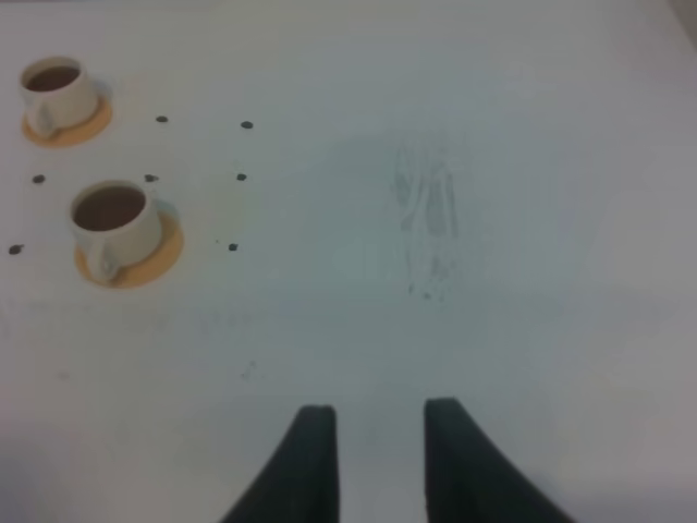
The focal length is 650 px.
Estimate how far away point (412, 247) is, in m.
0.46
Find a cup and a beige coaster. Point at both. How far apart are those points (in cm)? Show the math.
Cup: at (114, 220), depth ≈ 45.0 cm
Beige coaster: at (132, 277), depth ≈ 44.6 cm
Offset in the image plane ≈ 4.1 cm
Depth offset = 45.0 − 44.6 = 0.4 cm
Straight-line distance = √(offset in the image plane² + depth offset²) = √(4.1² + 0.4²) = 4.1 cm
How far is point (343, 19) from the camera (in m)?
0.65
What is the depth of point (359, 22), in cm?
64.9
